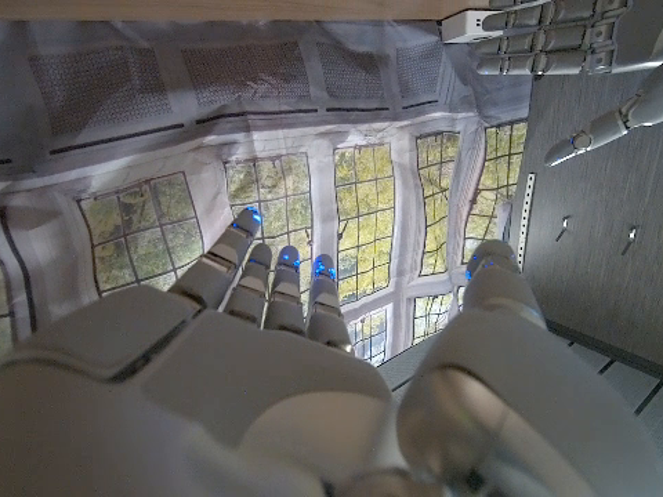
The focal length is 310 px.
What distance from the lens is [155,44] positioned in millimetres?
484

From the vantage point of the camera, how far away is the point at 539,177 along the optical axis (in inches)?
73.84

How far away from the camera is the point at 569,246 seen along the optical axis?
6.069 ft

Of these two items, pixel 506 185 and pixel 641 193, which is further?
pixel 641 193

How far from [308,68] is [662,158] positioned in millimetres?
1721

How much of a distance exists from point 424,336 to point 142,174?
0.878 m

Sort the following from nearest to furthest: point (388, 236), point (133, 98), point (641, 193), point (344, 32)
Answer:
point (133, 98) → point (344, 32) → point (388, 236) → point (641, 193)

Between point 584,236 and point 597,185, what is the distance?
10.52 inches

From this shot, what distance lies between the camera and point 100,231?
1.552 ft

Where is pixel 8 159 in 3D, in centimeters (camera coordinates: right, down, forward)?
(-46.4, -11.8, 42.5)

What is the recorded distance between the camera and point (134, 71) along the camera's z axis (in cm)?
46.7

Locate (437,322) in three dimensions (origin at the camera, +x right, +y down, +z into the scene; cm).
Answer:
(34.4, 22.5, 101.4)

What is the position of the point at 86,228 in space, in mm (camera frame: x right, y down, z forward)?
(-389, -29, 471)

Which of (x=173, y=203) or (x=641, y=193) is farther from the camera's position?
(x=641, y=193)

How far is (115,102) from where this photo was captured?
0.454 meters

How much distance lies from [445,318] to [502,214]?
0.361m

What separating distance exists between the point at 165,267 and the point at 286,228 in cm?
22.9

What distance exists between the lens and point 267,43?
1.839ft

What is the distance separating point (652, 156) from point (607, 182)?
0.187 meters

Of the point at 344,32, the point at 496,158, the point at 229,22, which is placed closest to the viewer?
the point at 229,22

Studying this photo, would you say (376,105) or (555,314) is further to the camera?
(555,314)

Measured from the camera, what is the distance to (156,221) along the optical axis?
1.577 ft

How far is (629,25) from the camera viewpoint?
296 millimetres
